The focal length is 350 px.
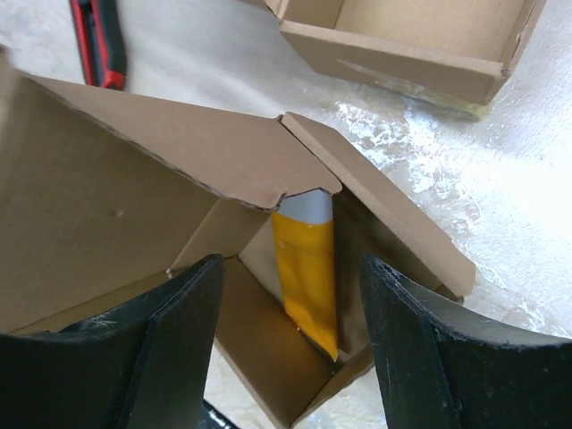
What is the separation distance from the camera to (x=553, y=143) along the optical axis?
18.0cm

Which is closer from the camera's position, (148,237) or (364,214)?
(148,237)

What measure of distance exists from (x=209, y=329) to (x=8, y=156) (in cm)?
8.0

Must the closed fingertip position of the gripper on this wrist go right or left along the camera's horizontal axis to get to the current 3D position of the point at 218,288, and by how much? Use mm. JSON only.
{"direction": "left", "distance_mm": 28}

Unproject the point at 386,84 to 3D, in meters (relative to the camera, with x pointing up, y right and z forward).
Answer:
(0.074, 0.051, 0.190)

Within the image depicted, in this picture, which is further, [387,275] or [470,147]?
[470,147]

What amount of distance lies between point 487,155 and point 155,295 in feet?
0.59

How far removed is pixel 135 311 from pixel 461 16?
0.21 m

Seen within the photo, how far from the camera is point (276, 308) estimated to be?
227 mm

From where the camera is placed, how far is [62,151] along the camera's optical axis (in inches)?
3.18

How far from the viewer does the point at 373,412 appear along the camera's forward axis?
0.22 metres

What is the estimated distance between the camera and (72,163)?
0.09m

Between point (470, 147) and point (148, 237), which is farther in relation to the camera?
point (470, 147)

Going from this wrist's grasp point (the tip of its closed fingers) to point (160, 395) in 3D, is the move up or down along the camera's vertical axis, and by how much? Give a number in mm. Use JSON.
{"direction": "down", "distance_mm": 23}

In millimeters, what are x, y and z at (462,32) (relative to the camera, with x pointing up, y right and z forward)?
(103, 93, 191)

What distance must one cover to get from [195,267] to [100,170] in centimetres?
4.5

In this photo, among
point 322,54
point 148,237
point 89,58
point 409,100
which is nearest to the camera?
point 148,237

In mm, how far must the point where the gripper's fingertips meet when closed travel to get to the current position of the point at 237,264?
92

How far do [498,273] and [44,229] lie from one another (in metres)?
0.21

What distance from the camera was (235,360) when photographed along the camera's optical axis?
18.0cm

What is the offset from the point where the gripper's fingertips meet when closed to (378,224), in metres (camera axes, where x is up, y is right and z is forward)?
(0.015, 0.051, 0.056)

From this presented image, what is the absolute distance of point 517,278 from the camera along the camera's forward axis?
188 millimetres

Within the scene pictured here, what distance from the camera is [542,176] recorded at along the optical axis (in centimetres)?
18.2

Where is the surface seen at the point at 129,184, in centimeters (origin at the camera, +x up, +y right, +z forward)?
(1.1, -5.0, 10.7)

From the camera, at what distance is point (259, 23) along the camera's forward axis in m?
0.23

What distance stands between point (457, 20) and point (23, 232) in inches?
8.71

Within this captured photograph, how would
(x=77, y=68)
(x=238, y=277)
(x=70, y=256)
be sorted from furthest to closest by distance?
(x=77, y=68) → (x=238, y=277) → (x=70, y=256)
